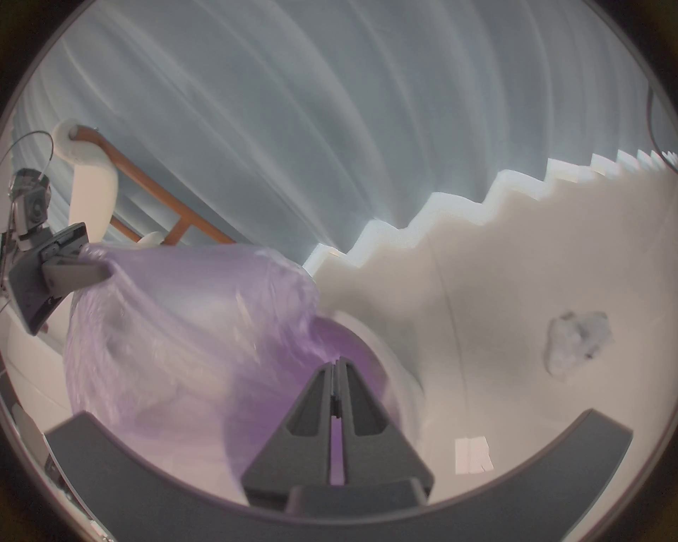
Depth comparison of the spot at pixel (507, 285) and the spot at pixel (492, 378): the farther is the spot at pixel (507, 285).
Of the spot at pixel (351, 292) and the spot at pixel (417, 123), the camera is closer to the spot at pixel (417, 123).
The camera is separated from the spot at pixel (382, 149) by 29.3 centimetres.
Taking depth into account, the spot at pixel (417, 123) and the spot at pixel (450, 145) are 8.1 centimetres apart.
